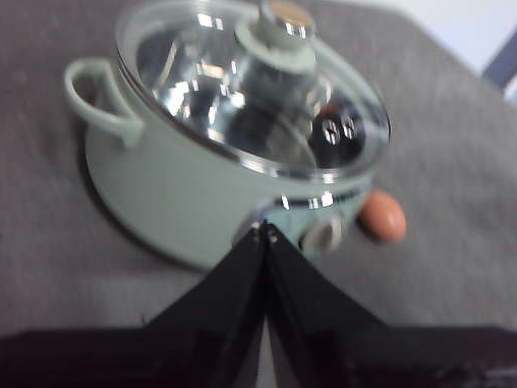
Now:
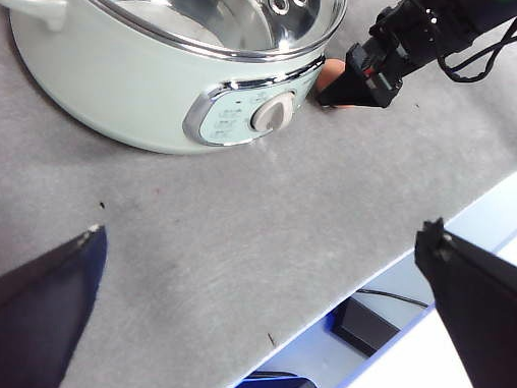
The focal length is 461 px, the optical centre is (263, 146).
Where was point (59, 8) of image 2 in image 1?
[136, 127]
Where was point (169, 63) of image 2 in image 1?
[226, 178]
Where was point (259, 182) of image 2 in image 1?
hidden
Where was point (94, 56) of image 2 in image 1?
[158, 170]
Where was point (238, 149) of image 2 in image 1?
hidden
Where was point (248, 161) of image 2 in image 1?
hidden
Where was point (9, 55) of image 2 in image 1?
[77, 173]
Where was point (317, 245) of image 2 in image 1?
out of view
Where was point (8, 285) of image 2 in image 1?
on the gripper
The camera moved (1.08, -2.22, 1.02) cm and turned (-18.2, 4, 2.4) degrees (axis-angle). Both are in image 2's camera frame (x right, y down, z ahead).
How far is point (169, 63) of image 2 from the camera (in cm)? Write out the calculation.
Same point in image 1: (226, 178)
Lens distortion: small
Corrected for the turn = (226, 178) rotated by (18.2, -4, -2.4) degrees = (190, 31)
Disparity in y = 31 - 63 = -32 px
Pixels from centre = 31 - 146 = -115 px
Depth = (focal length * move down - pixels from centre * move ahead) / disparity = (461 * (-2.22) - (-115) * 1.02) / (-32) = (-1023.42 - (-117.3)) / (-32) = -906.12 / (-32) = 28.3 cm
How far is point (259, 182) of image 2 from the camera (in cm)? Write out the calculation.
Same point in image 1: hidden, so can't triangulate
Depth ~ 40.9 cm
